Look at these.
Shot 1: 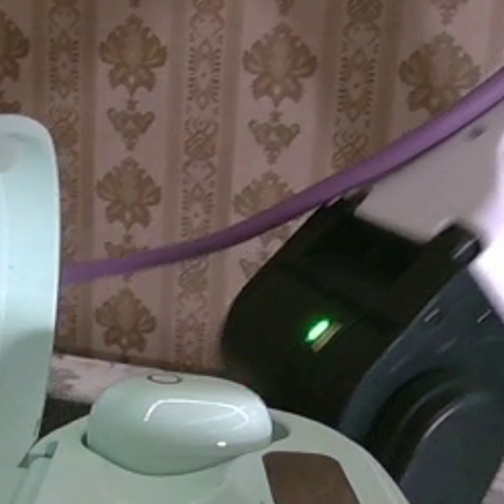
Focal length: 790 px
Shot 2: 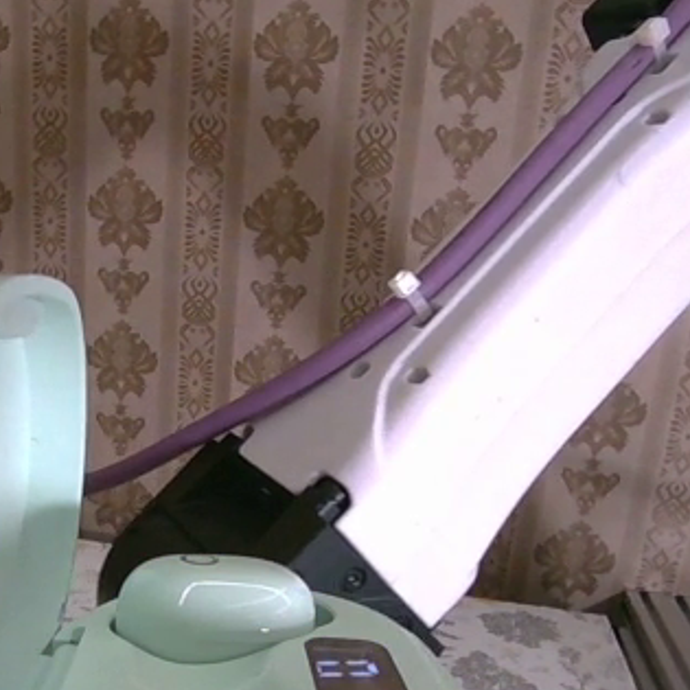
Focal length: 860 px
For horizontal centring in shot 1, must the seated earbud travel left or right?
Right.
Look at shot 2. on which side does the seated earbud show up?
Left.
